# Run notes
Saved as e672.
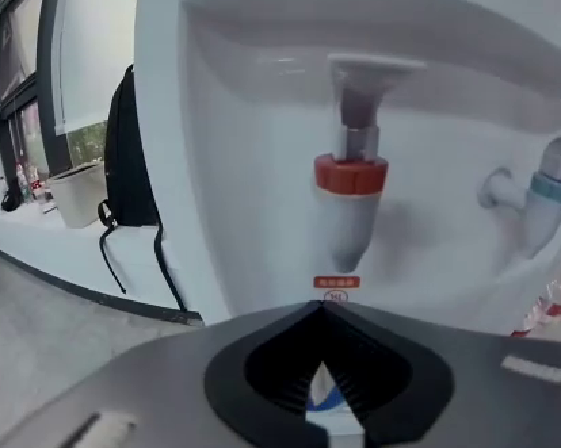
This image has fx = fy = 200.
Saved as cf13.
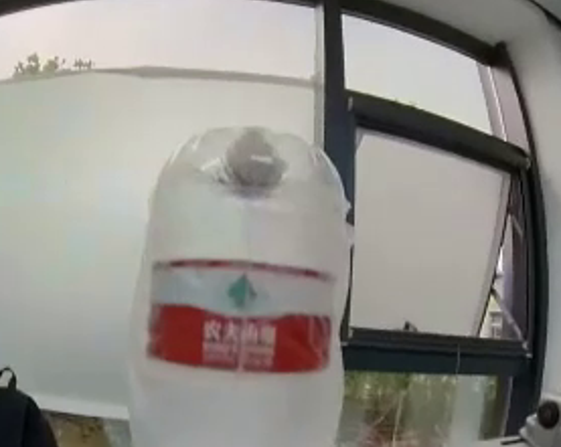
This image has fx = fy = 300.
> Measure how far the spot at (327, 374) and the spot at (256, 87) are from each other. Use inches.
44.1 inches
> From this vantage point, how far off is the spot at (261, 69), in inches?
47.7 inches
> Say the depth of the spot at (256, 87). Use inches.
46.3 inches
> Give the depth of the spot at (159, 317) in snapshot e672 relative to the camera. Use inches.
30.9 inches
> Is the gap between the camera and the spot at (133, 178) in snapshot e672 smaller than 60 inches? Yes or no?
yes
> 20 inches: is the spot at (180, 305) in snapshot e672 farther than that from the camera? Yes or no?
yes
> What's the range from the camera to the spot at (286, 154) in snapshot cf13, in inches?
12.8 inches
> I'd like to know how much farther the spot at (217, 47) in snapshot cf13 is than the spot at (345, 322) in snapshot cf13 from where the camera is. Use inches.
13.8 inches
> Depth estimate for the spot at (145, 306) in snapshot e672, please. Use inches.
30.3 inches
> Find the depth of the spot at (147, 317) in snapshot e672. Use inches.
31.3 inches
